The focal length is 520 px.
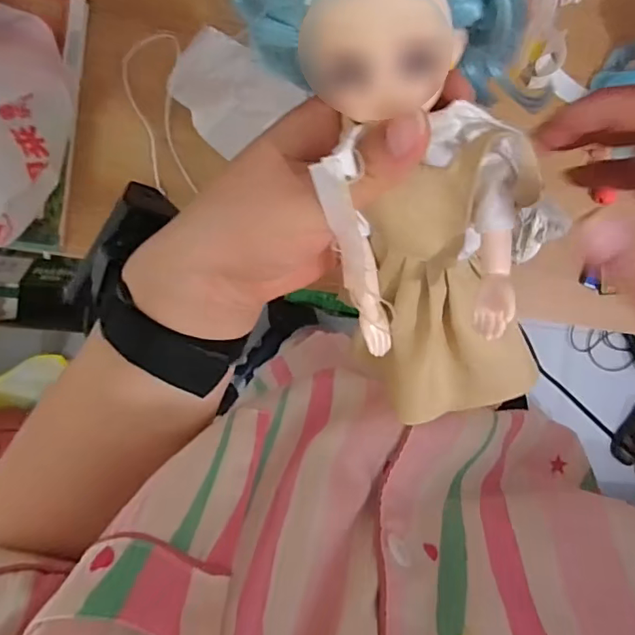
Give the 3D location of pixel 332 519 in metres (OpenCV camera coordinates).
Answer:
(0.009, 0.090, 0.242)

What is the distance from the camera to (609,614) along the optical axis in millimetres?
215

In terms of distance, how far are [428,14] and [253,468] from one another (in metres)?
0.21

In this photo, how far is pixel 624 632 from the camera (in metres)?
0.21

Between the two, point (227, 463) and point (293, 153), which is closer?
point (293, 153)

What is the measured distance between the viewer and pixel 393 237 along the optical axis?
8.61 inches

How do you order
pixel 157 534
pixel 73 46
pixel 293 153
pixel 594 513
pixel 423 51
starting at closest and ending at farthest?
pixel 423 51 → pixel 293 153 → pixel 157 534 → pixel 594 513 → pixel 73 46

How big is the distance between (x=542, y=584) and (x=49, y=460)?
9.47 inches

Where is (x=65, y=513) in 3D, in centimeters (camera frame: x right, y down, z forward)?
(-11.9, 9.3, 27.3)

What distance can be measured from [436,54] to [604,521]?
0.23m

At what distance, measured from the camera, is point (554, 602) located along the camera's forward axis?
223 millimetres

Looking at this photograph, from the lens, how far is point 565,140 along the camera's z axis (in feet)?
0.69

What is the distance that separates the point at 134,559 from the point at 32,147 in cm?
49.0

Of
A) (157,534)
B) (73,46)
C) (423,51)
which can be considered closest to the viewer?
(423,51)

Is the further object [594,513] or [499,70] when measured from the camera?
[594,513]

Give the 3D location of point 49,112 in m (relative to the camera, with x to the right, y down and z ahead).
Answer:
(-0.280, -0.221, 0.568)

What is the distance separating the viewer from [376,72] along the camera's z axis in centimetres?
16.6

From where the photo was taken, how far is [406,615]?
223mm

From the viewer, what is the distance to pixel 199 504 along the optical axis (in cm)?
24.2

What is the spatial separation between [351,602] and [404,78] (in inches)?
8.05

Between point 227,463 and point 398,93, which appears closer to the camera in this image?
point 398,93

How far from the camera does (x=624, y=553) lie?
9.09 inches
